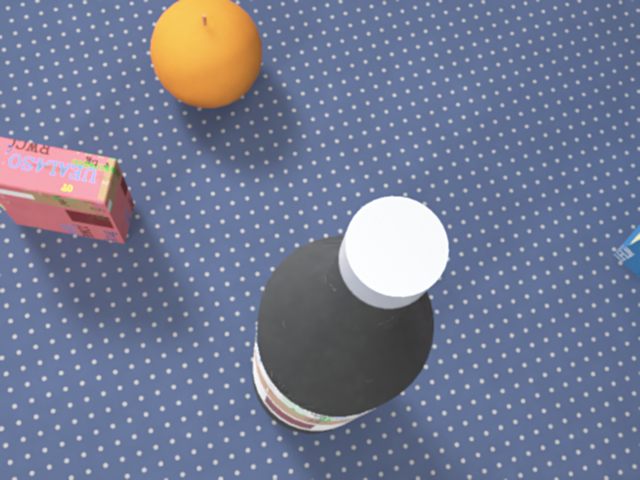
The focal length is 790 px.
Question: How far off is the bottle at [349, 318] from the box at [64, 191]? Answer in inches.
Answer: ~10 inches

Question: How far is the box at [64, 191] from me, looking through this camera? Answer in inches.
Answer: ~18 inches

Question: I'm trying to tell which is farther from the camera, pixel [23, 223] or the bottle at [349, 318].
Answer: pixel [23, 223]

